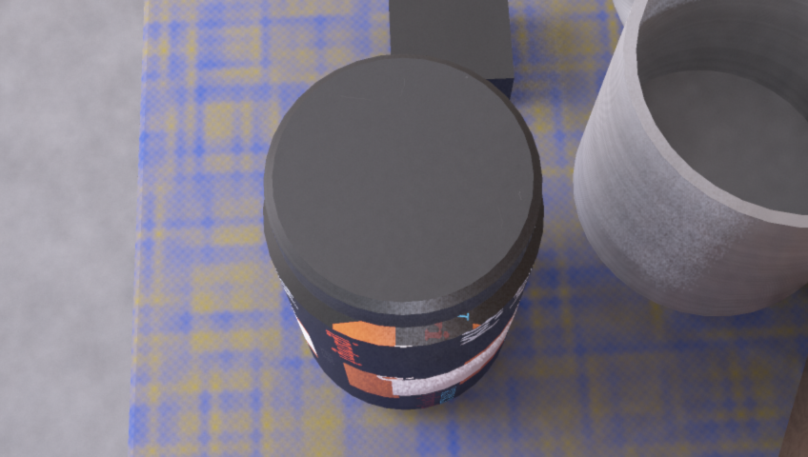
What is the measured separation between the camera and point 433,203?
0.213 meters

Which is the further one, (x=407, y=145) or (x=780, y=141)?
(x=780, y=141)

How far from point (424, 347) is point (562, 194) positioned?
0.119 meters

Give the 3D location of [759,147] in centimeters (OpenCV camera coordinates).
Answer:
(10.9, -2.5, 33.2)

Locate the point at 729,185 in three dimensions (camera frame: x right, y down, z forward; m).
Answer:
(0.099, -0.013, 0.328)

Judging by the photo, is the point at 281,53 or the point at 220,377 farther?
the point at 281,53

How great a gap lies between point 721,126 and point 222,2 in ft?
0.538

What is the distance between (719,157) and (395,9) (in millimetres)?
109

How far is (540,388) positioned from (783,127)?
11.2cm

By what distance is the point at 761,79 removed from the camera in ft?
1.100

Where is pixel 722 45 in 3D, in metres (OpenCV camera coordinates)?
(0.095, -0.055, 0.324)

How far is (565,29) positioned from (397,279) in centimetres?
16.8

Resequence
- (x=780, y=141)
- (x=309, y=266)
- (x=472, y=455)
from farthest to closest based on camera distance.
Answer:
(x=780, y=141) → (x=472, y=455) → (x=309, y=266)

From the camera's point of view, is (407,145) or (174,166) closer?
(407,145)

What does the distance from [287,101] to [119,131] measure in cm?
98.0

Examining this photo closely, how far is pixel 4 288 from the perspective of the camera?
3.983ft

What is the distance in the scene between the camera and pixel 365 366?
0.251 metres

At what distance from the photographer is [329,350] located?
25.7 centimetres

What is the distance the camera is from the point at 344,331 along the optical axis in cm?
22.5

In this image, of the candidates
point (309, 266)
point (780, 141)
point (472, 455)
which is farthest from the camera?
point (780, 141)

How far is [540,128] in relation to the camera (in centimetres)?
33.9

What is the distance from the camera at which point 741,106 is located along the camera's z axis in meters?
0.336

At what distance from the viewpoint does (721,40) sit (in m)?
0.321
